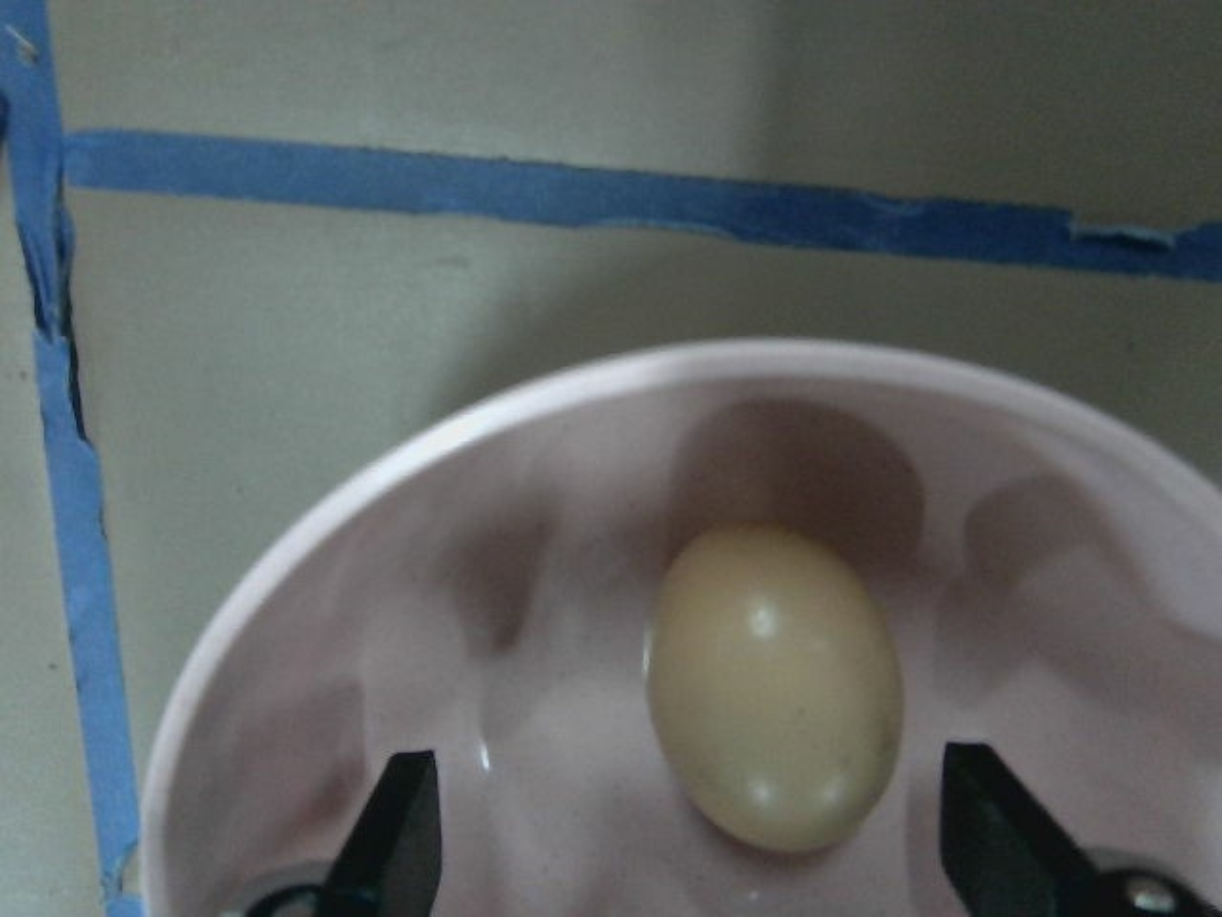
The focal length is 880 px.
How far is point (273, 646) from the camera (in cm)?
13.0
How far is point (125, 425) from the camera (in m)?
0.162
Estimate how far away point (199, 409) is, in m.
0.161
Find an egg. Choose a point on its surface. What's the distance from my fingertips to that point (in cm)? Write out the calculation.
Where the fingertips would meet: pixel (684, 778), depth ≈ 16.0 cm
Egg: pixel (774, 688), depth ≈ 13.9 cm
Ahead = object depth − fingertip depth = 13.9 − 16.0 = -2.1 cm
Right of the fingertips ≈ 1.2 cm
Down from the fingertips ≈ -2.2 cm
Total distance = √(ahead² + right² + down²) = √((-2.1)² + 1.2² + (-2.2)²) = 3.3 cm
